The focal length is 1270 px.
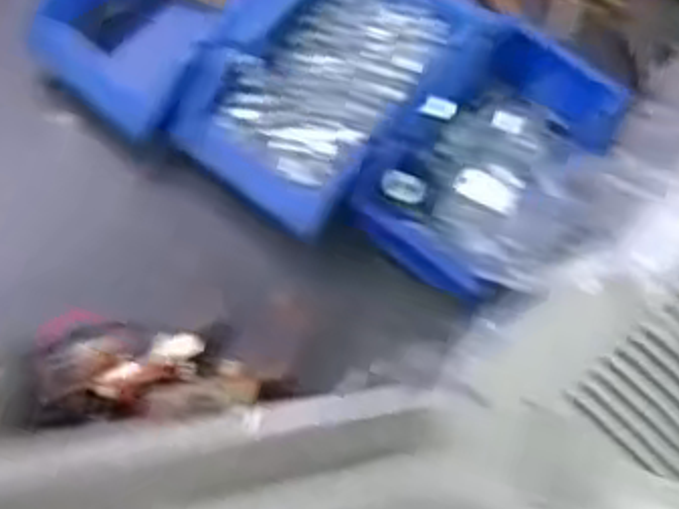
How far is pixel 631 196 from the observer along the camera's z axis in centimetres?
67.8

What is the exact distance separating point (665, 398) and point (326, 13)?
316 millimetres

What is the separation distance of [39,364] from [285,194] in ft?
0.59

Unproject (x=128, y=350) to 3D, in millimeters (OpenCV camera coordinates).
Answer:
(-124, 57, 740)

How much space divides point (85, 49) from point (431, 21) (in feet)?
0.74

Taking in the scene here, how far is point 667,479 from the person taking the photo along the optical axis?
70.2 cm

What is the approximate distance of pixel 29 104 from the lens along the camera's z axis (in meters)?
0.81

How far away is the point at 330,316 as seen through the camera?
2.638ft

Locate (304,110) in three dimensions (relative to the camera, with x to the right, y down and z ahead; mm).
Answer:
(-23, -93, 810)

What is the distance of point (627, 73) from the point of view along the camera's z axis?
87.9cm

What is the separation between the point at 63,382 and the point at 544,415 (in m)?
0.27

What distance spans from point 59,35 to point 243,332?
0.23m

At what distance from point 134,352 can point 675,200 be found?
0.31 metres

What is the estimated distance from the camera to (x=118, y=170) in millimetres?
805

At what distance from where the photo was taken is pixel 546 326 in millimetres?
714

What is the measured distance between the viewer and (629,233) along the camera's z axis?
2.205 ft

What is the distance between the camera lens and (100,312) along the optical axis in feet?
2.60

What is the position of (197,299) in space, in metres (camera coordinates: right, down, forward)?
(-0.091, 0.029, 0.802)
